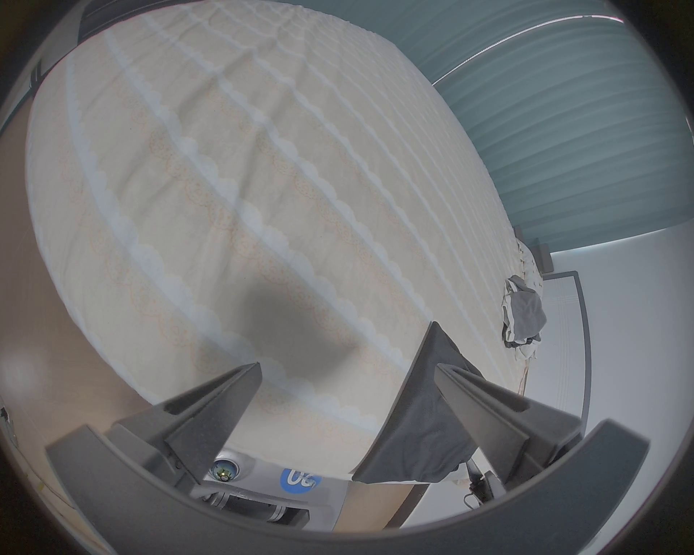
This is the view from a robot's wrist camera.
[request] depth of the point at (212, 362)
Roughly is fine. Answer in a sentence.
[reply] That's 100 mm.
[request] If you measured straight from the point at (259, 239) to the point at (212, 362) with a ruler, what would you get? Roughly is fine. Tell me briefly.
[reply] Just about 92 mm.
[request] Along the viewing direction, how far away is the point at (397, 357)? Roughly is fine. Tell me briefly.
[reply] Looks like 196 mm.
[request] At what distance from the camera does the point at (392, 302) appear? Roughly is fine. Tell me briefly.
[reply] Approximately 203 mm.
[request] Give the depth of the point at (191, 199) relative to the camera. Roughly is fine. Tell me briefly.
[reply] About 103 mm from the camera.
